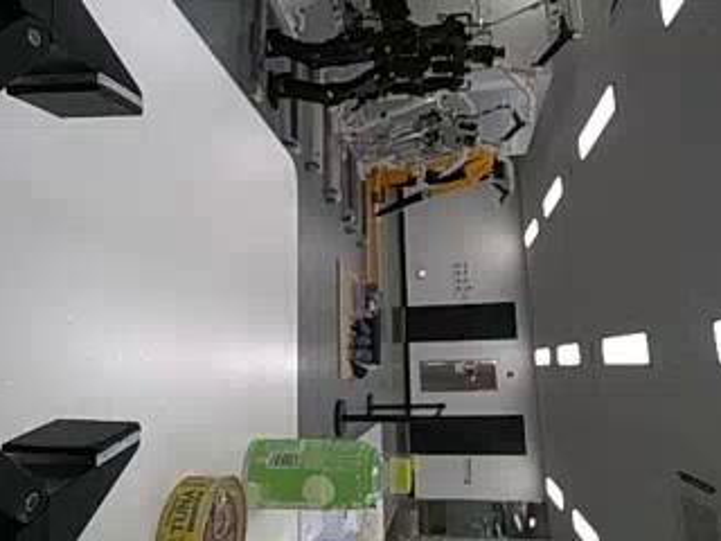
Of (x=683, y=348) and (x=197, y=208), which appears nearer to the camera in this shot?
(x=197, y=208)

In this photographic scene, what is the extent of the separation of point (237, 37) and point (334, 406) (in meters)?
3.027

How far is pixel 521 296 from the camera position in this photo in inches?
333.14

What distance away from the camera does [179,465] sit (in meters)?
0.353

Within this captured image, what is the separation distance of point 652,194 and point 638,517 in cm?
307.8

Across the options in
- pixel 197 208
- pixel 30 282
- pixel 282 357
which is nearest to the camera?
pixel 30 282

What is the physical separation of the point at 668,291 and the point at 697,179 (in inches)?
38.02

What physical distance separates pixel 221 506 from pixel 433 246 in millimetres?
8444

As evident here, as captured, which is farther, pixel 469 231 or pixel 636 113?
pixel 469 231

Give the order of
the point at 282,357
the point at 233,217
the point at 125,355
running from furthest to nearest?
the point at 282,357 > the point at 233,217 > the point at 125,355

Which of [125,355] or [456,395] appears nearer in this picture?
[125,355]

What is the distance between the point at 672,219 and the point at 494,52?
217.6cm

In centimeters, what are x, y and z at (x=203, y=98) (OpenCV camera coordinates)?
(-13.9, -15.3, 43.3)

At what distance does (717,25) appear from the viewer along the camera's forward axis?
2.996 m

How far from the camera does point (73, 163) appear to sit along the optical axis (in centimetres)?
27.1

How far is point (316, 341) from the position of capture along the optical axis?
3.920 metres

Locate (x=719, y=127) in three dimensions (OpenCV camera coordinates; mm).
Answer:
(2264, -904, 3016)

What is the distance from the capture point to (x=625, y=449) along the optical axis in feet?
16.194

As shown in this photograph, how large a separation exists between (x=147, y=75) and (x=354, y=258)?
4.986 m

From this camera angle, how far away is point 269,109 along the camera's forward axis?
2.906 meters

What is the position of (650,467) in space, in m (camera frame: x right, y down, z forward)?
(2.589, 1.767, 4.303)

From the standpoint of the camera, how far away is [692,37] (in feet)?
10.861

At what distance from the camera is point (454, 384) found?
27.915ft
